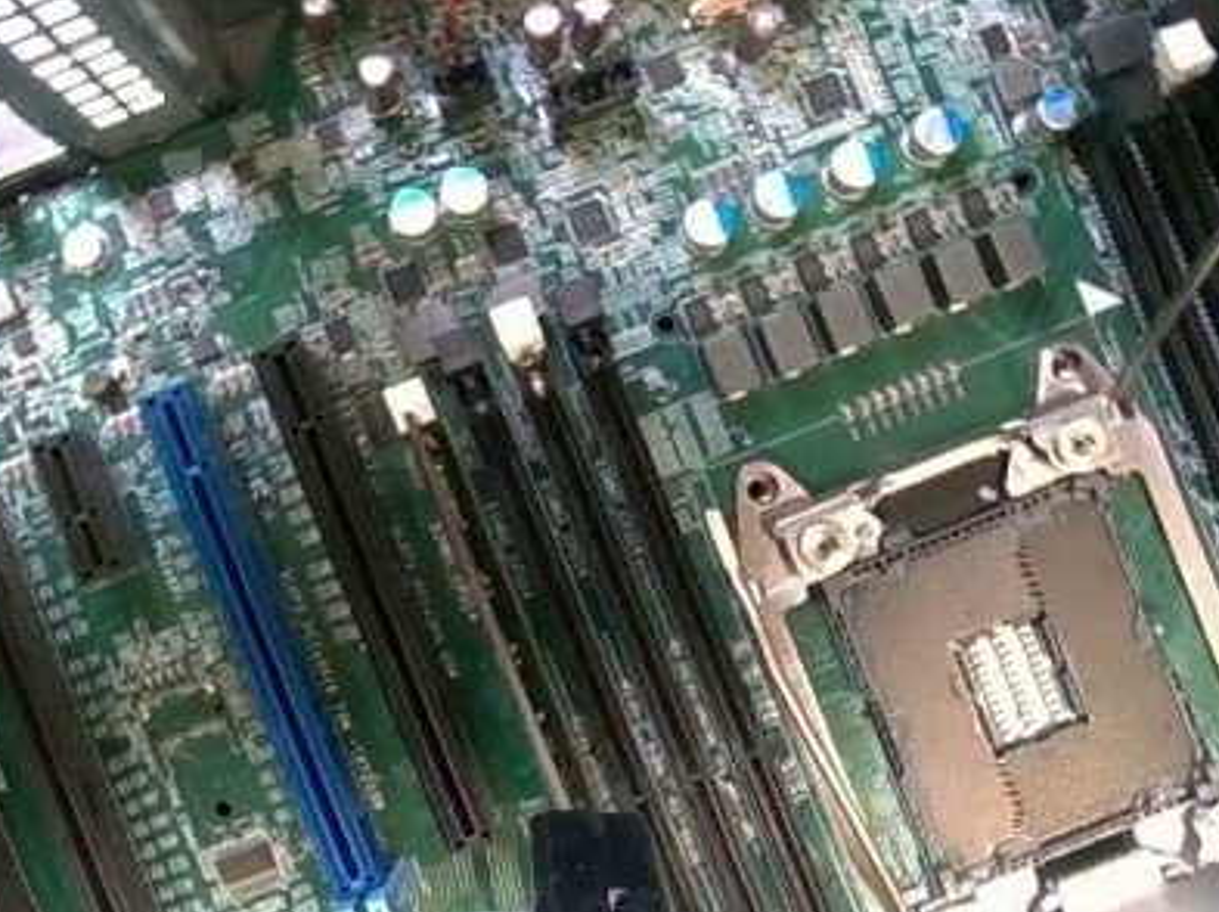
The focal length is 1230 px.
Side to side, the width of the empty processor socket located at (1012, 674) is about forty-seven millimetres.
The camera is separated from the empty processor socket located at (1012, 674) by two hundred seven millimetres.
